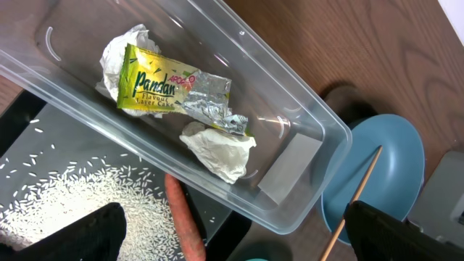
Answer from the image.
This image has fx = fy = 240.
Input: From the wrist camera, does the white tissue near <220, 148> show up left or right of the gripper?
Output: My answer: left.
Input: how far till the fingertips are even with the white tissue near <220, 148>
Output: Approx. 156 millimetres.
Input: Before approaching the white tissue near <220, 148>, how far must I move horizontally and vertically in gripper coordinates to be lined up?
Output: Shift 15 millimetres to the left and 60 millimetres down.
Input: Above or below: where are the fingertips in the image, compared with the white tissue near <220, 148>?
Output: In the image, the fingertips are below the white tissue near <220, 148>.
